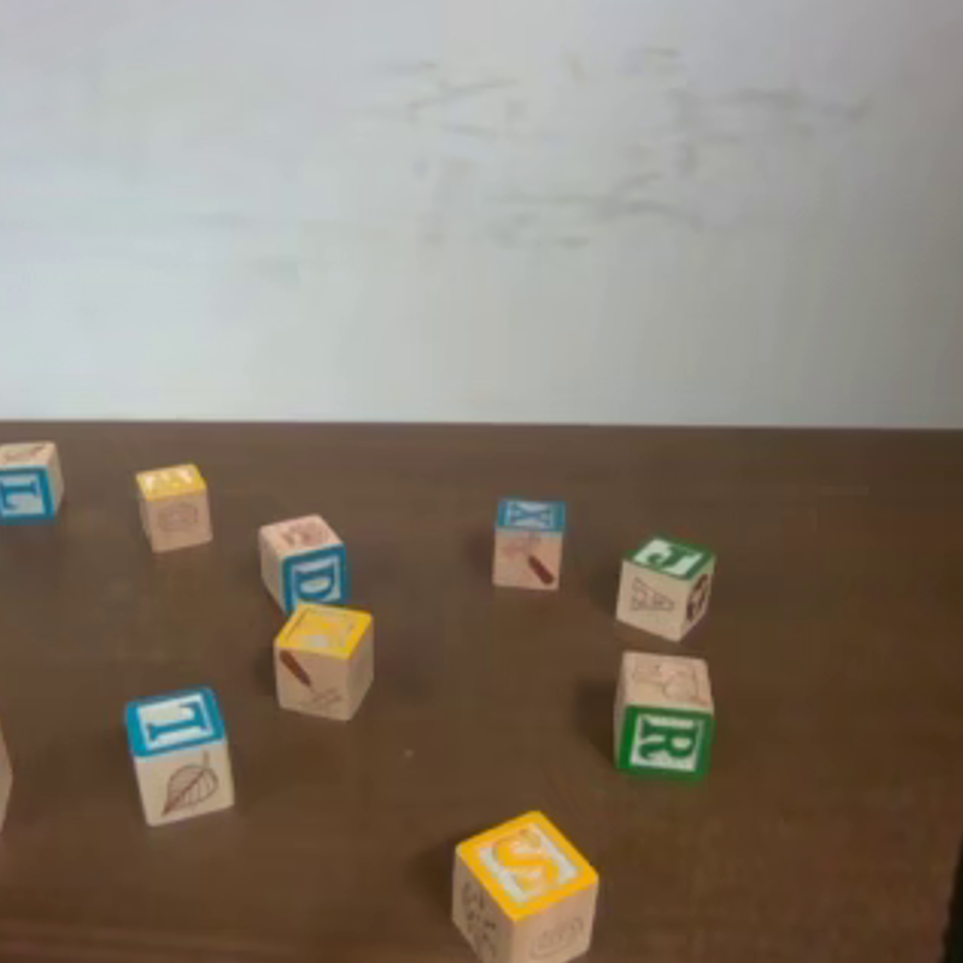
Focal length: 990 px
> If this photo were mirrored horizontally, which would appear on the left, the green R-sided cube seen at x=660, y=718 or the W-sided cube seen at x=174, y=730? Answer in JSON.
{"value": "the green R-sided cube"}
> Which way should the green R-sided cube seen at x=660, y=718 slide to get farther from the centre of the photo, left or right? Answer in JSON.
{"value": "right"}
